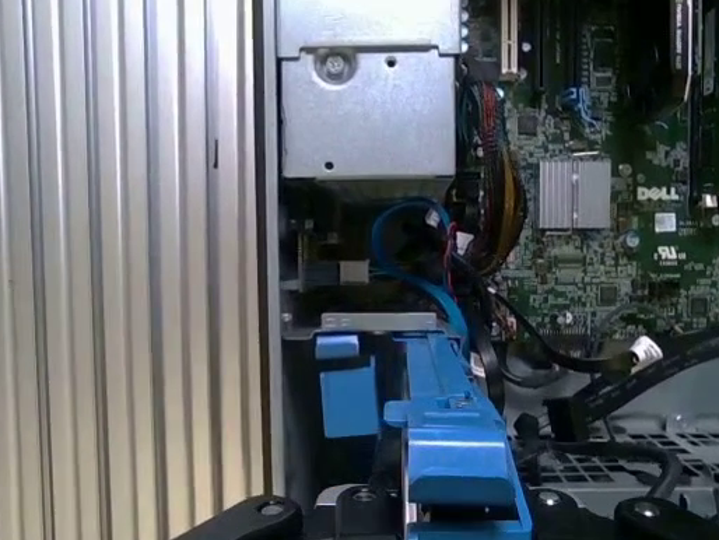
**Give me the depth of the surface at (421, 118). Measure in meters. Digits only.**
0.200

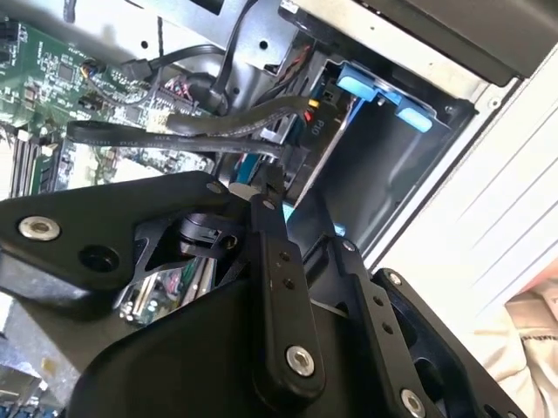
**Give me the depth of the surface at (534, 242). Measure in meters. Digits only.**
0.381

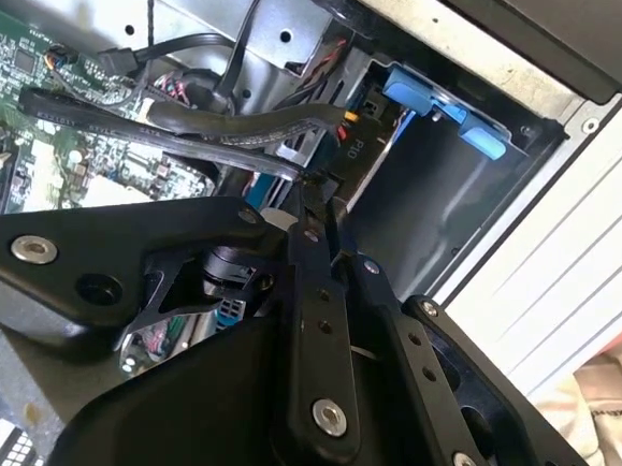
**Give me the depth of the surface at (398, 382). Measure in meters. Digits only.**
0.081

